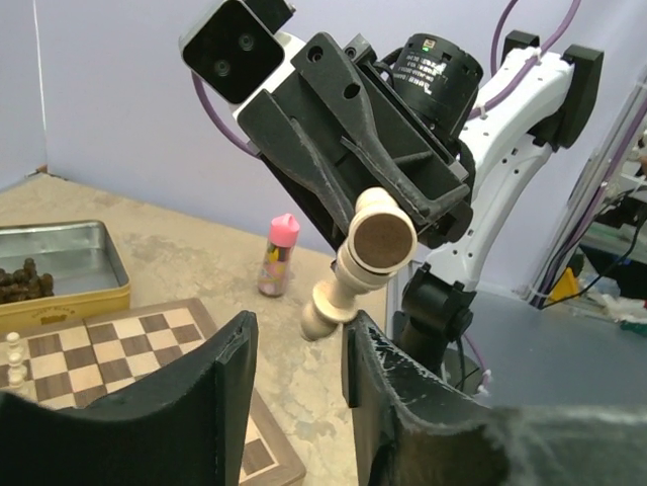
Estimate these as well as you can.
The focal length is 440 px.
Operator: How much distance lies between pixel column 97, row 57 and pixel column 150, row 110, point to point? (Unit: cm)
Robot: 12.8 cm or so.
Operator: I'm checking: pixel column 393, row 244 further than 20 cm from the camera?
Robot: no
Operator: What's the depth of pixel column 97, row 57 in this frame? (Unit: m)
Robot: Approximately 0.799 m.
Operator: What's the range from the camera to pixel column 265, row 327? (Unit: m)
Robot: Maybe 0.618 m.
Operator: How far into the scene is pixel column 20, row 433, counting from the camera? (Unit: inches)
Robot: Roughly 1.4 in from the viewpoint.
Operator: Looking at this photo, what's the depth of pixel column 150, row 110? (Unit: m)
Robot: About 0.828 m.
